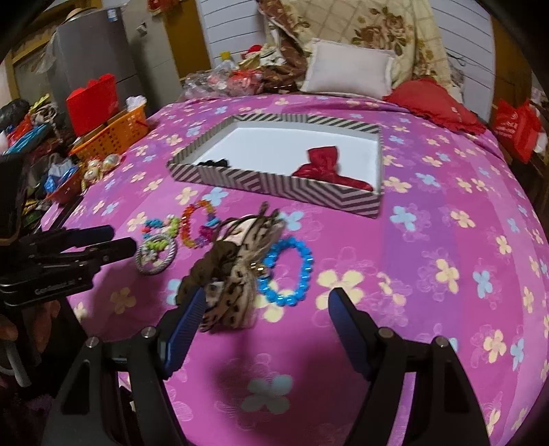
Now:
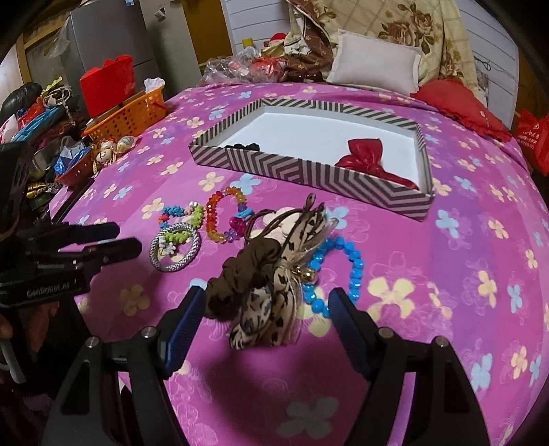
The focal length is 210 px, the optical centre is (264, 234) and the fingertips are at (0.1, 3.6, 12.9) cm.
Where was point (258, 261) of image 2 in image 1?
[218, 260]
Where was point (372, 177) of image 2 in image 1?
[321, 183]
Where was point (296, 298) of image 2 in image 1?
[252, 290]
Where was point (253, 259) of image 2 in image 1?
[213, 258]
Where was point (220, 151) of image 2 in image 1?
[193, 168]
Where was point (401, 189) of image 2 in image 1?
[348, 191]
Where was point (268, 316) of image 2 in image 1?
[224, 302]
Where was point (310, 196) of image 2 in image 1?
[264, 204]
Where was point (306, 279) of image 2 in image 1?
[259, 273]
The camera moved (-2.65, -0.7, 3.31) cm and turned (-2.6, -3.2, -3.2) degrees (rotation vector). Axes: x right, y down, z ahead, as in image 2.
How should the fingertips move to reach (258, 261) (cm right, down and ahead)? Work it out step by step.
Match in image 1: (218, 260)
Lens distortion: small
Corrected for the turn = (218, 260) rotated by (2.6, 3.2, 3.2) degrees = (229, 248)
Parallax in x = 229 − 258 = -29 px
Pixels from centre = 229 − 264 = -35 px
Depth = (focal length × move right − pixels from centre × move ahead) ÷ parallax = (210 × (-2.65) − (-35) × 3.31) ÷ (-29) = (-556.5 − (-115.85)) ÷ (-29) = -440.65 ÷ (-29) = 15.2 cm
Right of the camera = (x − centre x) × depth ÷ focal length = (258 − 264) × 15.2 ÷ 210 = -0.4 cm
Down from the camera = (y − centre y) × depth ÷ focal length = (261 − 234) × 15.2 ÷ 210 = 2.0 cm
From the fingertips = (right, down, depth) − fingertips = (-0.4, 2.0, 15.2) − (0.1, 3.6, 12.9) = (-0.5, -1.6, 2.3) cm
Between the fingers? no
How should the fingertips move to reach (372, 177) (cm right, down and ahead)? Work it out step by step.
Match in image 1: (321, 183)
Lens distortion: too large to triangulate
Depth by eye ≈ 17.6 cm
Right of the camera ≈ 10.2 cm
Down from the camera ≈ -5.4 cm
From the fingertips = (right, down, depth) − fingertips = (10.2, -5.4, 17.6) − (0.1, 3.6, 12.9) = (10.1, -9.0, 4.7) cm
Between the fingers? no
